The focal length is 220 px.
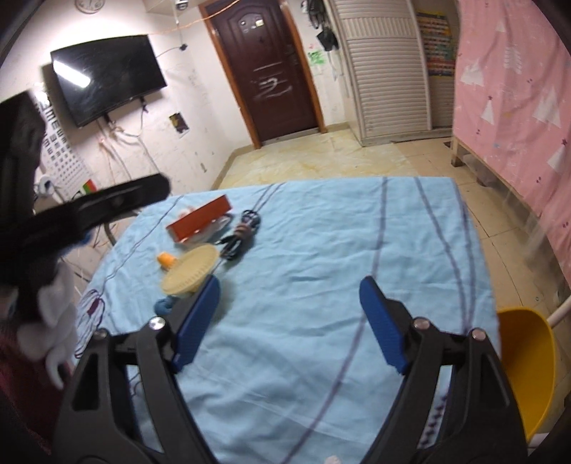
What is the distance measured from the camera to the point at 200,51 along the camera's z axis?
1.765 metres

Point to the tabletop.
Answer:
(321,250)

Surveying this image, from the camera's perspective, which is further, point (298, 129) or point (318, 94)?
point (298, 129)

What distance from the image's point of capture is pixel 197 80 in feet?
6.270

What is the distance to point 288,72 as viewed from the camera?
2.065m

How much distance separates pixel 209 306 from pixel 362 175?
5.550 ft

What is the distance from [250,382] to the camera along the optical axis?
133 mm

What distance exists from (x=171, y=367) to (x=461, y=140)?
1.799 metres

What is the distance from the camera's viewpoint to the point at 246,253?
0.239 metres

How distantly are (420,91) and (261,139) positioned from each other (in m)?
1.939

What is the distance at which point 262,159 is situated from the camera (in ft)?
7.721

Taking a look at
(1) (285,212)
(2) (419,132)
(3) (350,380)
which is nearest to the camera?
(3) (350,380)

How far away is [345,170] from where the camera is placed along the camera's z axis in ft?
5.683

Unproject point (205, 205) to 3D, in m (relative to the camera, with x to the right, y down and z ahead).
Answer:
(-0.109, -0.025, 0.271)

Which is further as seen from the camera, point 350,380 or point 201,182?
point 201,182

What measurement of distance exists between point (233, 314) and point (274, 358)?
0.197 feet

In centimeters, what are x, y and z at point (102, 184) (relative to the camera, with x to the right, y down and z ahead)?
(-100.6, -21.6, 85.2)

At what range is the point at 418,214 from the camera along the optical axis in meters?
0.205
